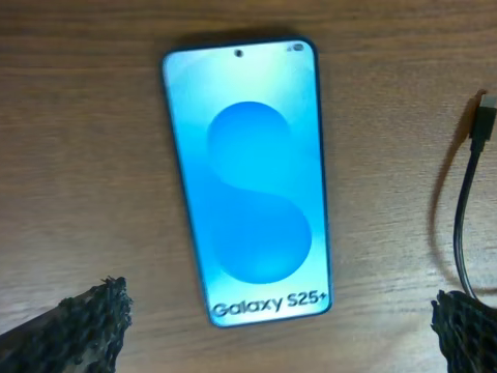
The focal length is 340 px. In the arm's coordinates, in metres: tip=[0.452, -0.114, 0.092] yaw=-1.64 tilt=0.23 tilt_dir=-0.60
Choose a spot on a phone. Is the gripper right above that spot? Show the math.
Phone: at (260, 187)
Where the gripper would land: (265, 206)
Offset right in the image ~ -0.003 m
Offset up in the image ~ 0.011 m
Image right, in the arm's axes = (cos(yaw), sin(yaw)) = (cos(-1.64), sin(-1.64)) = (-0.069, -0.998)
Image up, in the arm's axes = (-sin(yaw), cos(yaw)) = (0.998, -0.069)
Move = offset right * image right + offset up * image up = -0.003 * (-0.069, -0.998) + 0.011 * (0.998, -0.069) = (0.011, 0.002) m
Target = tip + move = (0.452, -0.114) + (0.011, 0.002) = (0.463, -0.112) m
Distance to move = sqrt(0.011**2 + 0.002**2) = 0.011 m
Lined up (within 0.02 m)? 0.011 < 0.02, so yes
